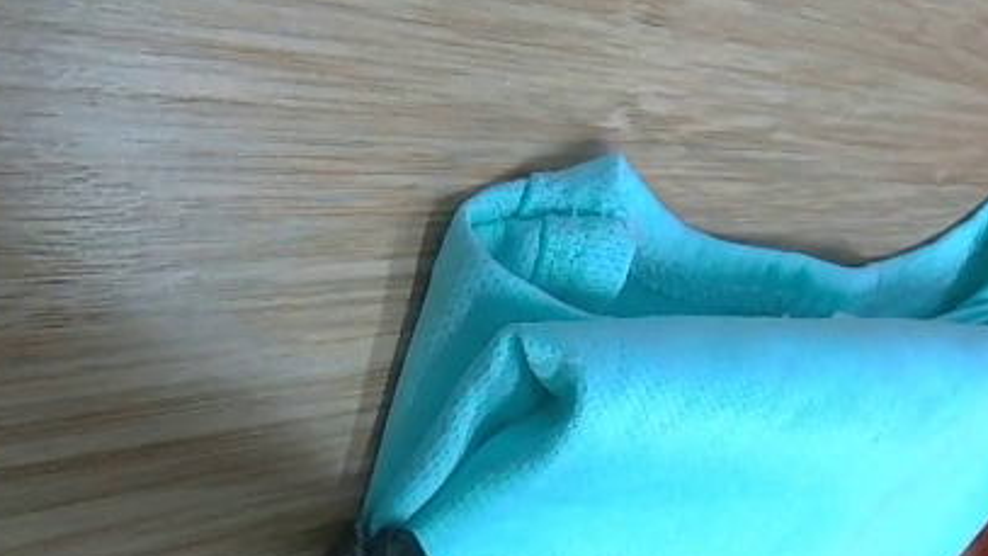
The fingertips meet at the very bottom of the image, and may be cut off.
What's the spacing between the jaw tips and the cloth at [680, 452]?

Roughly 0.054 metres.

